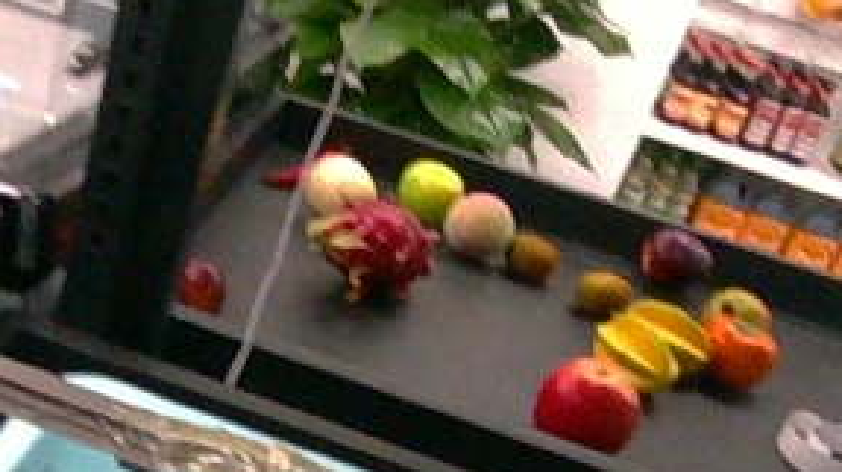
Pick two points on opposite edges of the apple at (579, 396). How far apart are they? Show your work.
Actual span ≈ 9.2 cm
Opposite edges: (545, 384), (638, 419)
Span in the image = √((638 − 545)² + (419 − 384)²) = 99 px
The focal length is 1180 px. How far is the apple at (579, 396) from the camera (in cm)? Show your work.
Distance = focal length × actual span / span in the image = 1180 × 9.2 / 99 = 109.7 cm
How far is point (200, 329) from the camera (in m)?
0.99
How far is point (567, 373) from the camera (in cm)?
111.1
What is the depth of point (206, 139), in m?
0.87
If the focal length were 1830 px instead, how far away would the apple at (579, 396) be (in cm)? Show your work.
Distance = focal length × actual span / span in the image = 1830 × 9.2 / 99 = 170.1 cm
